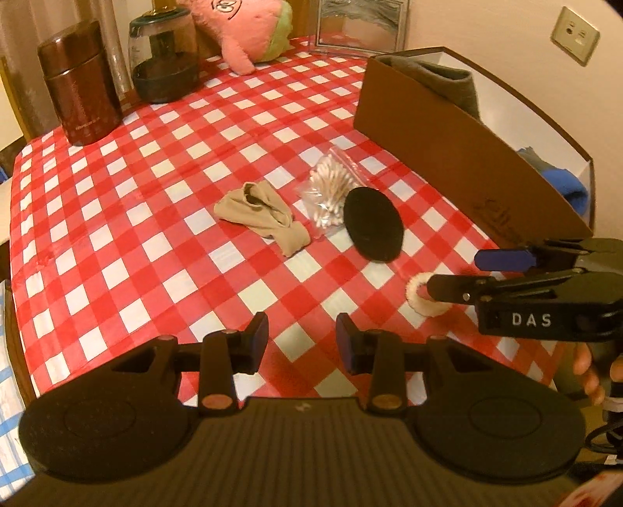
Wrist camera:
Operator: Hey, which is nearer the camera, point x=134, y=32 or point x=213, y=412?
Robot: point x=213, y=412
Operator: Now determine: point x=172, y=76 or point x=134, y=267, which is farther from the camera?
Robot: point x=172, y=76
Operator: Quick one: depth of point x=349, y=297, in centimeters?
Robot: 26.8cm
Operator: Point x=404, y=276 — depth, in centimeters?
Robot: 28.2cm
